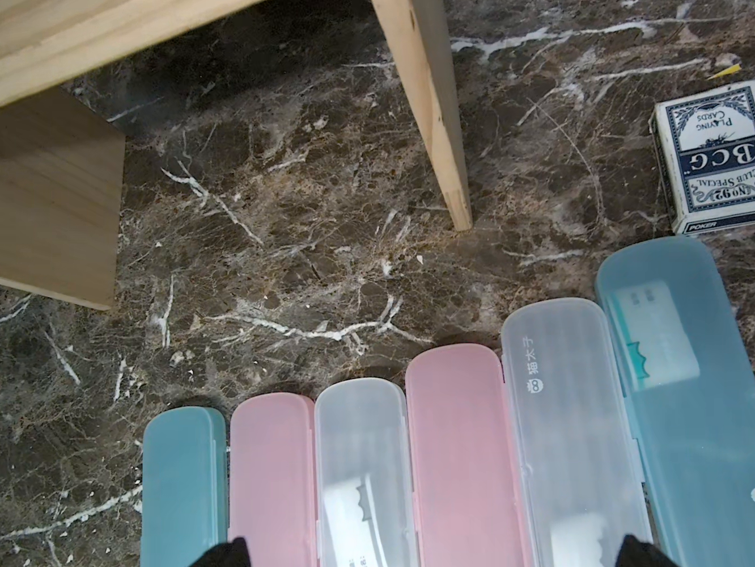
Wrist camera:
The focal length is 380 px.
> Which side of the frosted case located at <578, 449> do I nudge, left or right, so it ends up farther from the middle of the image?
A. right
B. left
B
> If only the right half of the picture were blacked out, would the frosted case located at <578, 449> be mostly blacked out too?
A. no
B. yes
B
